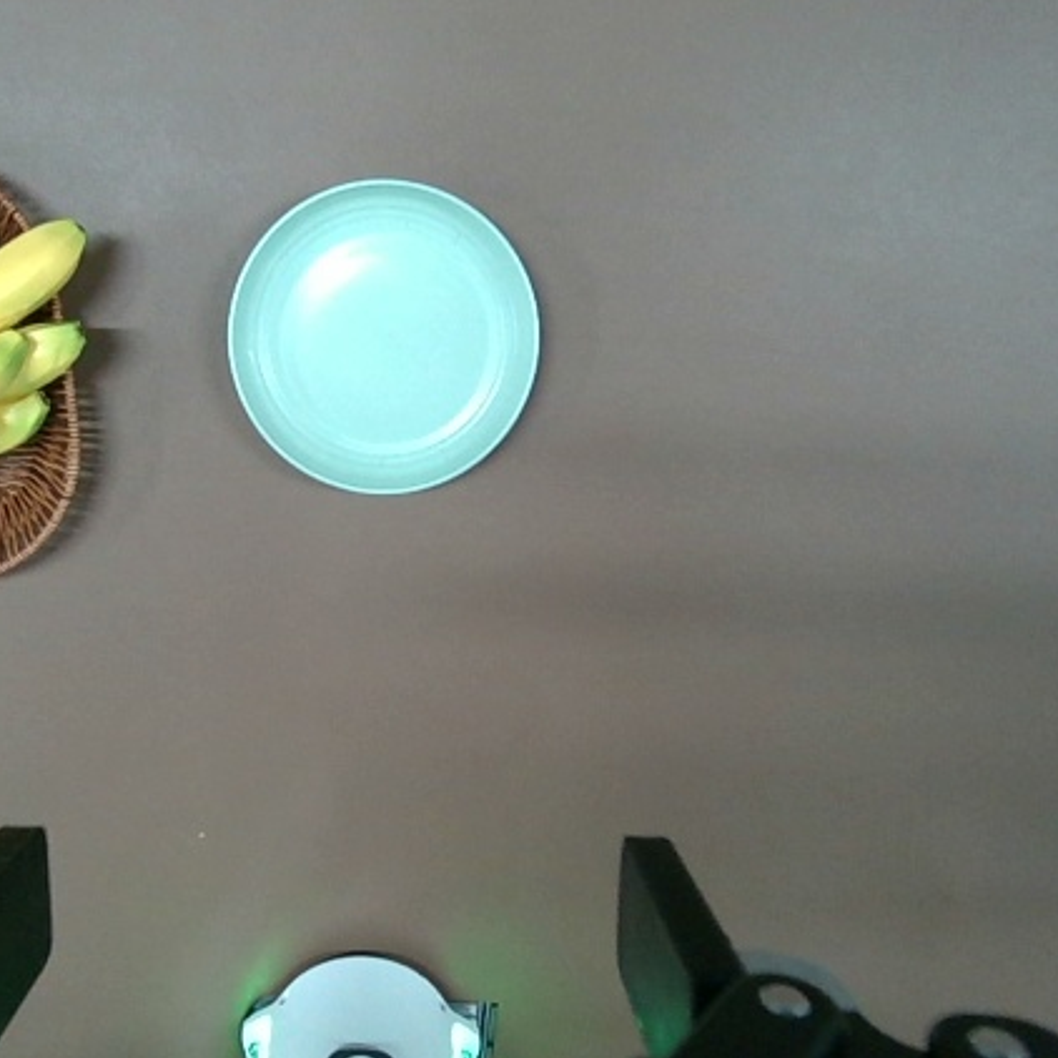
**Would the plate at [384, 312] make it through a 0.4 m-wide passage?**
yes

